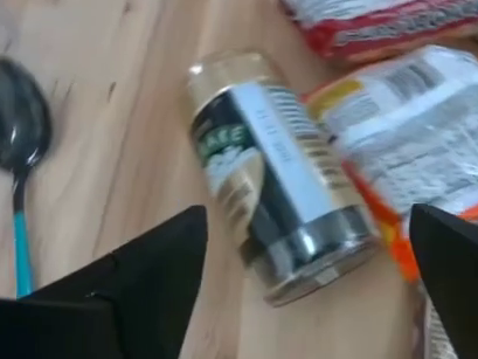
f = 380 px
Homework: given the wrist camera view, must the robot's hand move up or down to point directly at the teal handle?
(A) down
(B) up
(A) down
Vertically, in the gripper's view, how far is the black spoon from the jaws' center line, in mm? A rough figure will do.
up: 10 mm
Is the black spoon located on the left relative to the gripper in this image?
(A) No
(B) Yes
(B) Yes
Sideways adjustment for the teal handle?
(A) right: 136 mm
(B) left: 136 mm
(B) left: 136 mm
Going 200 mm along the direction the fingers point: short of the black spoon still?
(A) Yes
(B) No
(B) No
